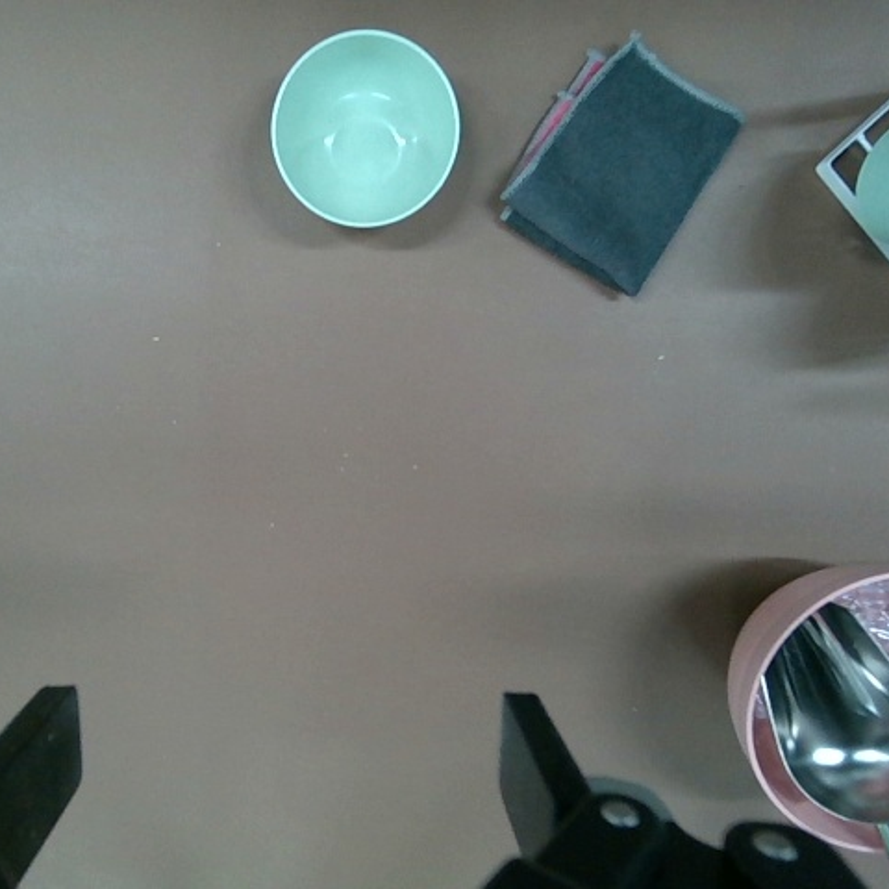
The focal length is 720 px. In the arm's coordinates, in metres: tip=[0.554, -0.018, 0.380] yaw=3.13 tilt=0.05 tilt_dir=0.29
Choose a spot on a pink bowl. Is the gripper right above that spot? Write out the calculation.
Pink bowl: at (786, 610)
Spot straight below the gripper: (347, 460)
Gap right in the picture ≈ 0.292 m
Gap up in the picture ≈ -0.091 m
Picture right, in the arm's axes = (cos(yaw), sin(yaw)) = (cos(3.13), sin(3.13)) = (-1.000, 0.012)
Picture up, in the arm's axes = (-sin(yaw), cos(yaw)) = (-0.012, -1.000)
Move = gap right × picture right + gap up × picture up = 0.292 × (-1.000, 0.012) + (-0.091) × (-0.012, -1.000) = (-0.291, 0.095) m
Goal = tip + move = (0.554, -0.018) + (-0.291, 0.095) = (0.263, 0.077) m
Distance to move = √((-0.291)² + 0.095²) = 0.306 m
Lined up (within 0.02 m)? 0.306 ≥ 0.02, so no
